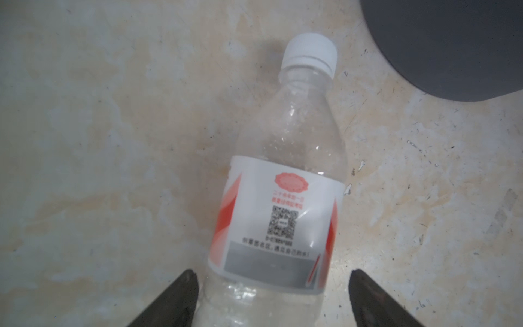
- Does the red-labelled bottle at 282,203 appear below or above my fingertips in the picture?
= above
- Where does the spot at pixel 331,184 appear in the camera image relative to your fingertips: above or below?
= above
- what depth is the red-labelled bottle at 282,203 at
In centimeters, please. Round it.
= 8
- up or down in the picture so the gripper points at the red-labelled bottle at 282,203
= up
